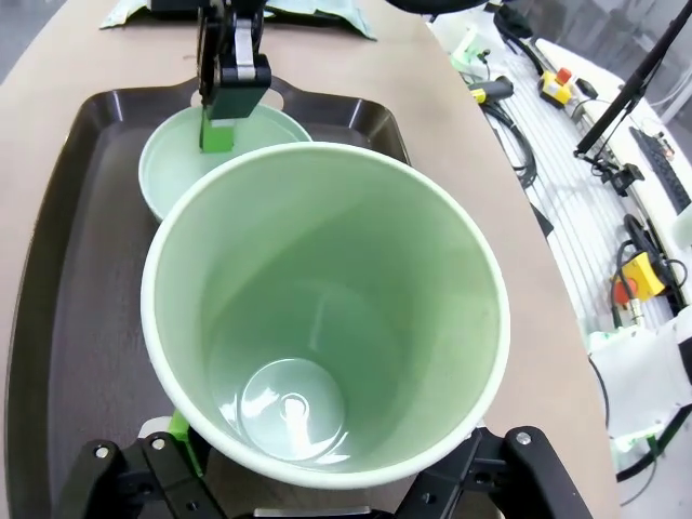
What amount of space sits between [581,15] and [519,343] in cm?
377.3

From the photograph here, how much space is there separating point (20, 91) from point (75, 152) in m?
0.178

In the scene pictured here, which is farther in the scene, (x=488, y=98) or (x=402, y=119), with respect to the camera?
(x=488, y=98)

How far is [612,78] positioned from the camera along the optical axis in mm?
1016

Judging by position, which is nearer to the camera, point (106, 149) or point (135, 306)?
point (135, 306)

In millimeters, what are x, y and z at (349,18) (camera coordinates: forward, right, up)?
(448, 16, 329)

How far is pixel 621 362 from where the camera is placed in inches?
15.46

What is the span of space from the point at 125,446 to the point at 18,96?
378mm

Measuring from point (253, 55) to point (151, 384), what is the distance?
0.195 metres

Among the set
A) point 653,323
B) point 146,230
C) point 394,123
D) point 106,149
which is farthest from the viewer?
point 653,323

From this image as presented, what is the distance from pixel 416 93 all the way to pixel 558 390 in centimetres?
35.9

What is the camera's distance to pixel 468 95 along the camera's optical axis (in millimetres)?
467

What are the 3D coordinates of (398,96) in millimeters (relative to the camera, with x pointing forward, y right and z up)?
(420, 70, 197)

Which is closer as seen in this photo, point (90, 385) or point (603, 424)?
point (90, 385)

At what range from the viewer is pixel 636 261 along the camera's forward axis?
524mm

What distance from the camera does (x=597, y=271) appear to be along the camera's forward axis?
584 millimetres

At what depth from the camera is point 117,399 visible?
0.658 ft

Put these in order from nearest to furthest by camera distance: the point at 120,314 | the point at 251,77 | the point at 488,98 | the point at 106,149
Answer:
the point at 251,77 → the point at 120,314 → the point at 106,149 → the point at 488,98

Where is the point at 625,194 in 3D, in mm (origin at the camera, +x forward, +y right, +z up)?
(737, 674, 173)

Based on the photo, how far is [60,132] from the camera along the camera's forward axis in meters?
0.284

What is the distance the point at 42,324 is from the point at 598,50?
3933mm

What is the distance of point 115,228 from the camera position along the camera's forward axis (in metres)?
0.253

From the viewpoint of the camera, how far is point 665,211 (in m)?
0.671
